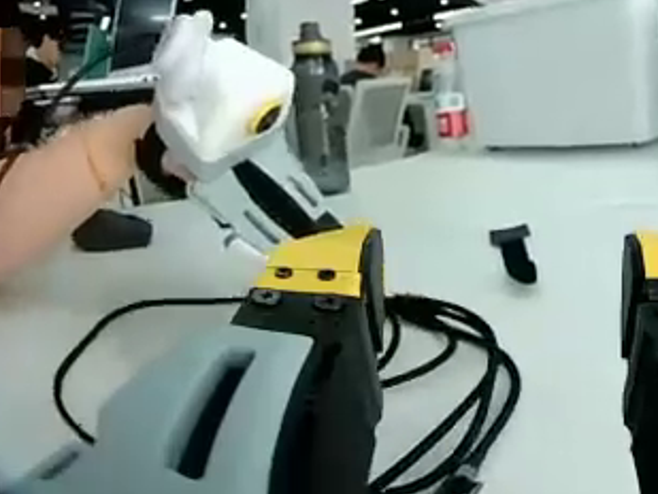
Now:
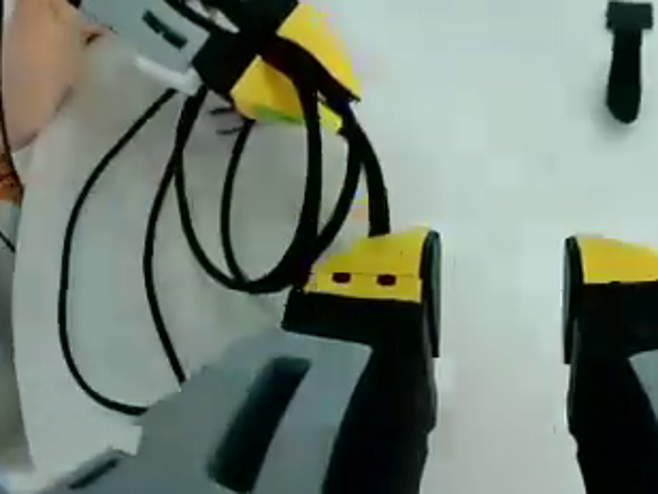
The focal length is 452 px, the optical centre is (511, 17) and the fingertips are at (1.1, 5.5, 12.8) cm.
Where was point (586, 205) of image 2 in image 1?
[519, 335]
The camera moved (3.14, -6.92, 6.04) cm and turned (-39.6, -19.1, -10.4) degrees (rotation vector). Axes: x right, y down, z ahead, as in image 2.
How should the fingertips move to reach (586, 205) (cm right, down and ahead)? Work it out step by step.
In image 1: (519, 335)
Lens distortion: too large to triangulate
Depth by eye ≈ 18.3 cm
Right of the camera ≈ 3.3 cm
Down from the camera ≈ 8.2 cm
From the fingertips = (right, down, depth) - fingertips = (3.3, 8.2, 18.3) - (1.1, 5.5, 12.8) = (2.2, 2.7, 5.5) cm
If I closed now, would that point be between the fingertips? no
